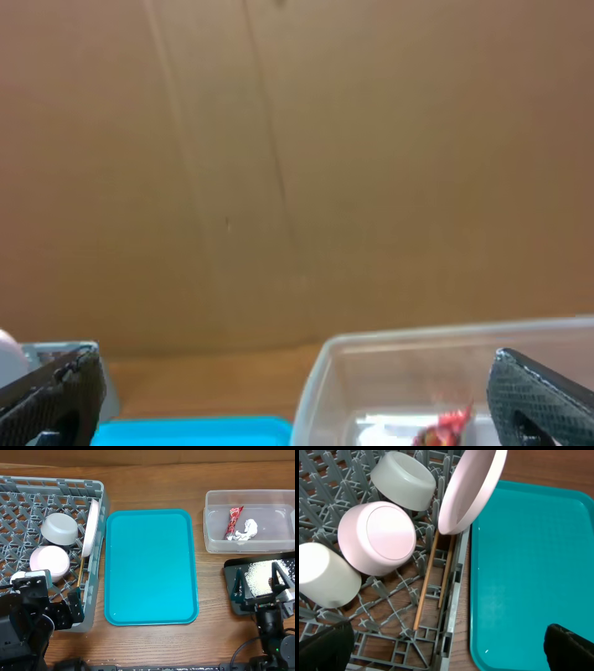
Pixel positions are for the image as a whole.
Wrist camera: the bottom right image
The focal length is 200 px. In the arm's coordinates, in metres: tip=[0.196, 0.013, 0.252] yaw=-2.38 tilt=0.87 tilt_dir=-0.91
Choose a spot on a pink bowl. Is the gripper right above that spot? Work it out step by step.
Pink bowl: at (378, 536)
Where the gripper would land: (430, 641)
Gap right in the picture ≈ -0.083 m
Gap up in the picture ≈ 0.133 m
Picture right, in the arm's axes = (cos(yaw), sin(yaw)) = (cos(-2.38), sin(-2.38)) = (-0.724, -0.690)
Picture up, in the arm's axes = (-sin(yaw), cos(yaw)) = (0.690, -0.724)
Move = gap right × picture right + gap up × picture up = -0.083 × (-0.724, -0.690) + 0.133 × (0.690, -0.724) = (0.152, -0.039) m
Target = tip + move = (0.196, 0.013) + (0.152, -0.039) = (0.348, -0.026) m
Distance to move = √(0.152² + (-0.039)²) = 0.157 m
Lined up (within 0.02 m)? 0.157 ≥ 0.02, so no
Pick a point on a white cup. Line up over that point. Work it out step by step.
White cup: at (320, 574)
Where the gripper would land: (430, 641)
Gap right in the picture ≈ -0.141 m
Gap up in the picture ≈ 0.071 m
Picture right, in the arm's axes = (cos(yaw), sin(yaw)) = (cos(-2.38), sin(-2.38)) = (-0.724, -0.690)
Picture up, in the arm's axes = (-sin(yaw), cos(yaw)) = (0.690, -0.724)
Move = gap right × picture right + gap up × picture up = -0.141 × (-0.724, -0.690) + 0.071 × (0.690, -0.724) = (0.151, 0.046) m
Target = tip + move = (0.196, 0.013) + (0.151, 0.046) = (0.347, 0.059) m
Distance to move = √(0.151² + 0.046²) = 0.158 m
Lined up before the move (within 0.02 m)? 0.158 ≥ 0.02, so no
